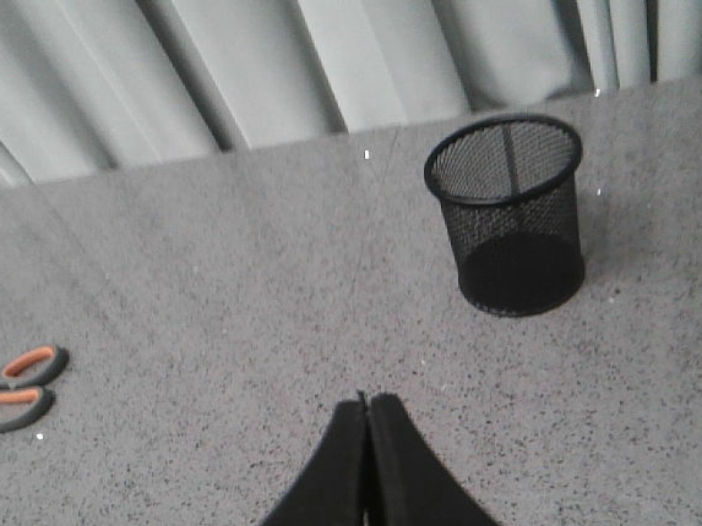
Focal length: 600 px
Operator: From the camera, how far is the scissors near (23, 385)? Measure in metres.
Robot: About 0.462 metres
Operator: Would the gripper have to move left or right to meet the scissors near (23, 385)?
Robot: Left
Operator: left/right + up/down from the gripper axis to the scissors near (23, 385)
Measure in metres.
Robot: Left by 0.260 metres, down by 0.166 metres
